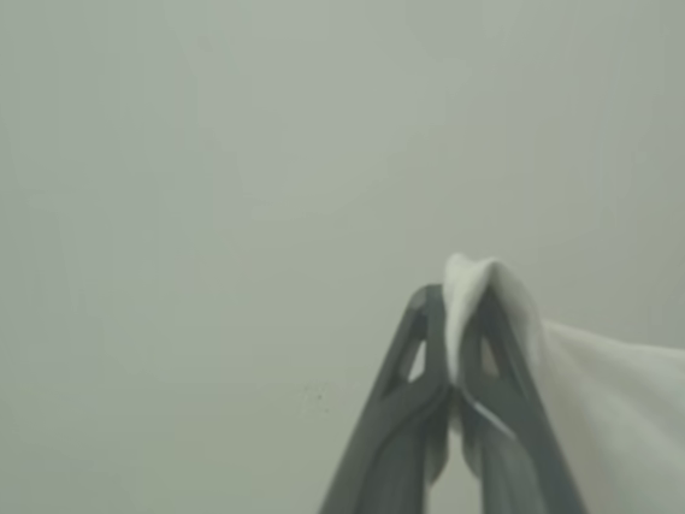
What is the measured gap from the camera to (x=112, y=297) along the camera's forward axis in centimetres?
58.8

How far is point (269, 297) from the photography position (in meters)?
0.585

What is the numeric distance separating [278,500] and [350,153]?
1.085 ft

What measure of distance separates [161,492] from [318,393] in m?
0.152

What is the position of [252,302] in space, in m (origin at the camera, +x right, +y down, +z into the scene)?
(-0.081, 0.042, 0.584)

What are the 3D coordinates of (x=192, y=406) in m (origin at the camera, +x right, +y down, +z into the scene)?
(-0.130, 0.133, 0.566)

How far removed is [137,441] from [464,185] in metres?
0.379

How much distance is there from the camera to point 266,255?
593 millimetres

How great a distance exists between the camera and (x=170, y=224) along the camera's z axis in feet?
1.966

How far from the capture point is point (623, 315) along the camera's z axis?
1.877ft

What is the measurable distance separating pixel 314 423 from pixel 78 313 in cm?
23.0

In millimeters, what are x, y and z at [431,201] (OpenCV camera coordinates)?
(90, -57, 596)

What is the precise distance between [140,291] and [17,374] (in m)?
0.119

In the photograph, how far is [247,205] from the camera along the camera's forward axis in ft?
1.969

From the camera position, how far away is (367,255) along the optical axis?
58.9 centimetres

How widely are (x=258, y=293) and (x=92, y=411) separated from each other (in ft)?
0.556

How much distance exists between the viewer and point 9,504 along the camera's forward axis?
54.8 centimetres

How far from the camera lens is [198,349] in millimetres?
576
